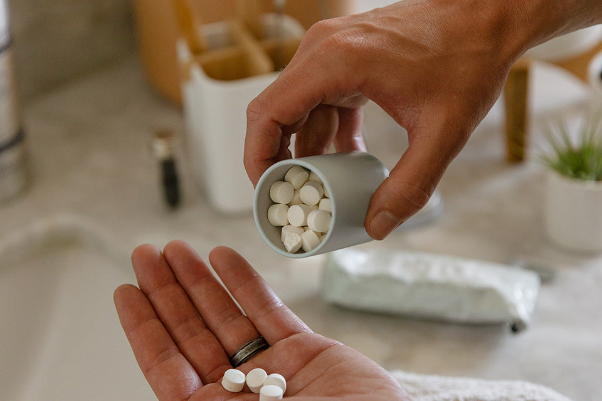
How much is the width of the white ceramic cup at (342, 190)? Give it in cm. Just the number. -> 4.8
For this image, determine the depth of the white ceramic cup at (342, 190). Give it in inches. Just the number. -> 20.5
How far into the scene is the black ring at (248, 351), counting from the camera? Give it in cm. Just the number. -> 58.0
